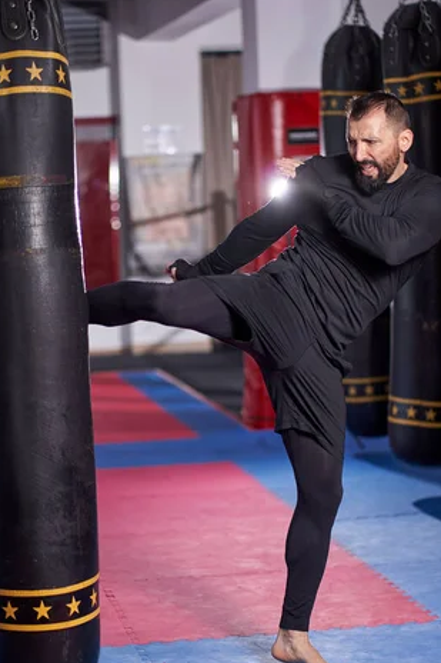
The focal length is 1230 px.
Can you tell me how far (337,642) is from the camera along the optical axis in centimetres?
394

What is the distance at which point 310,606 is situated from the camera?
12.0 feet

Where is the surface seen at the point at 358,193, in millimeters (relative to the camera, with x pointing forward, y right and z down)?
(3548, 396, -394)

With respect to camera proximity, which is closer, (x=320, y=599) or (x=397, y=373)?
(x=320, y=599)

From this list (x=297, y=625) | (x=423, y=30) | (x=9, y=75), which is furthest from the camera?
(x=423, y=30)

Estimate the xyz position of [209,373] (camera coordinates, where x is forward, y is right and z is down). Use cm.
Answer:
(1135, -11, 39)

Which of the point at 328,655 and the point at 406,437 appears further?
the point at 406,437

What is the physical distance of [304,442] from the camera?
3.57 meters

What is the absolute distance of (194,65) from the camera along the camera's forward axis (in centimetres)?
1291

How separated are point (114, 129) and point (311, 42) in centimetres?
517

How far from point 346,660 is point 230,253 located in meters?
1.29

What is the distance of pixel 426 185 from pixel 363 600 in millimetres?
1638

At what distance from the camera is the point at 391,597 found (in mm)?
4427

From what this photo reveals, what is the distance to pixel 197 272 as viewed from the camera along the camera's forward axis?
12.2 ft

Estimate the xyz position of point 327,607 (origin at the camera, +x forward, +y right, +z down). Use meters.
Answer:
(4.31, 0.38, 0.97)

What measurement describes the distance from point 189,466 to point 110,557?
2028mm

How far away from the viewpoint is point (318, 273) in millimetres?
3543

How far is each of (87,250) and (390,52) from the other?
304 inches

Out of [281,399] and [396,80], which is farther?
[396,80]

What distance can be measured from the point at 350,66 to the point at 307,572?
3.41 metres

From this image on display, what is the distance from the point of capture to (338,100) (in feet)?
20.9

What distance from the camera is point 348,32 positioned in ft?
20.7

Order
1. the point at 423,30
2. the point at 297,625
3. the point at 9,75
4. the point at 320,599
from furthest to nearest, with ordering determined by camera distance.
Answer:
the point at 423,30
the point at 320,599
the point at 297,625
the point at 9,75
